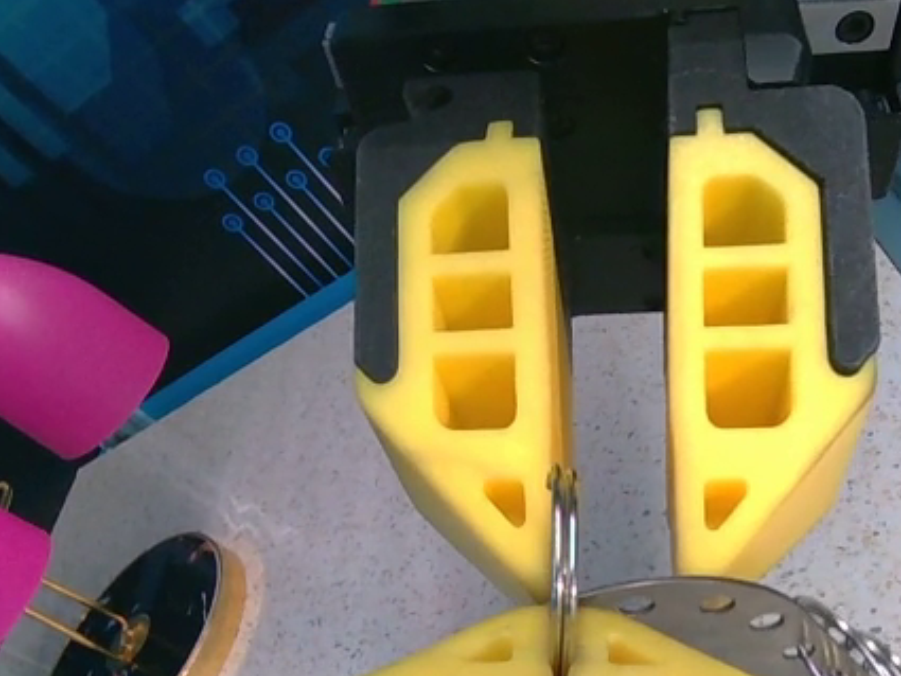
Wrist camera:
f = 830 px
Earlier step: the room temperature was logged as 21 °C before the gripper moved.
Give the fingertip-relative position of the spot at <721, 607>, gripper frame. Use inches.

right 0.7 inches, up 0.2 inches, forward 0.1 inches

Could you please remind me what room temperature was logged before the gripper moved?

The logged room temperature was 21 °C.

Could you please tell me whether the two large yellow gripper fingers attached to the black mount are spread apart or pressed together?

The two large yellow fingers are spread apart, with a gap between them.

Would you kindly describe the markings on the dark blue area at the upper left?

Thin lines ending in small circles, like circuit traces

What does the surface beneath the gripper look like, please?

It is a pale, light grey surface with small speckles.

